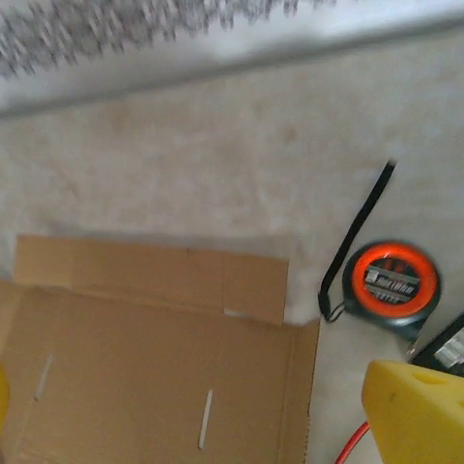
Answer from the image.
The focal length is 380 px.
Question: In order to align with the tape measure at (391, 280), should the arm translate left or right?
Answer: right

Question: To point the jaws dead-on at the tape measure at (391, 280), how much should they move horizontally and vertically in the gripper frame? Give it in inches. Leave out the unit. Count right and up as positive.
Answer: [5.0, -2.0]

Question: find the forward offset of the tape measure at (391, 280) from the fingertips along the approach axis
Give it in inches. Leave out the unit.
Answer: 4.9

